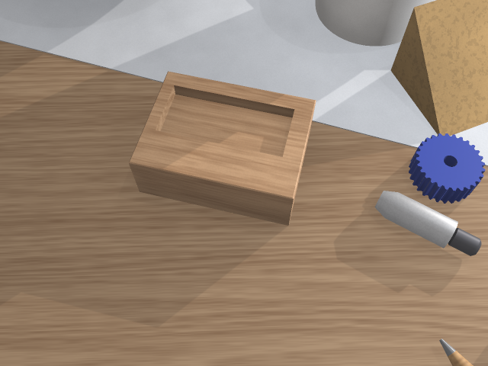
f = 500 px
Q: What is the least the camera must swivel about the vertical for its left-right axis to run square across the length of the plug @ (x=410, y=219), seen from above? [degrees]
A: 58
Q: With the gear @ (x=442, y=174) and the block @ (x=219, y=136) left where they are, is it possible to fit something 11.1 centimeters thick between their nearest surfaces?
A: No.
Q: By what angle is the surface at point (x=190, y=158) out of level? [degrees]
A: 0
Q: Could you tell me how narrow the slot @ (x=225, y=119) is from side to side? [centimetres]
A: 3.0
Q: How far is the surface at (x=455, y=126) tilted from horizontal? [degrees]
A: 41
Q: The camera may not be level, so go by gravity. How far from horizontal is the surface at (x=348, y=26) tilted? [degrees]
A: 82
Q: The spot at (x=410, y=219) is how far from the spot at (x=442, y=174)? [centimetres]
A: 3.1
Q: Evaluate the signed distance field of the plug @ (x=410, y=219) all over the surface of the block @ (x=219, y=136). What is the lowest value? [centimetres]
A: 4.1
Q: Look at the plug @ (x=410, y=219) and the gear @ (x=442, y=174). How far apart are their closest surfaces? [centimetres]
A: 1.0
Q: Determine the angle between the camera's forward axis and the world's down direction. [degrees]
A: 30
